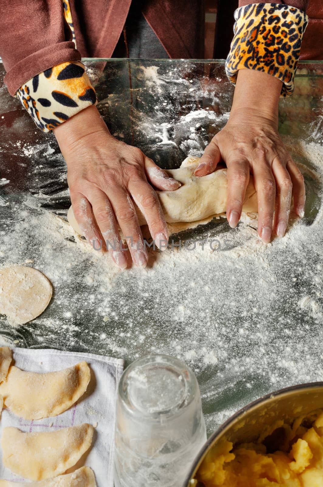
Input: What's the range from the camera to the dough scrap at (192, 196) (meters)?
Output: 0.600 meters from the camera.
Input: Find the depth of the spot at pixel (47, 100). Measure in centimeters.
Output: About 61.2 centimeters.
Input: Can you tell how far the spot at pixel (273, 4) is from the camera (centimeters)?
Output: 64.2 centimeters.
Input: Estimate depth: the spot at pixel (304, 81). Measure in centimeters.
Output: 81.9 centimeters.
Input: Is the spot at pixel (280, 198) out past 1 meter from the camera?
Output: no
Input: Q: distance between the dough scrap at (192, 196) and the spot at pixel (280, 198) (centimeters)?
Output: Around 9.9 centimeters.
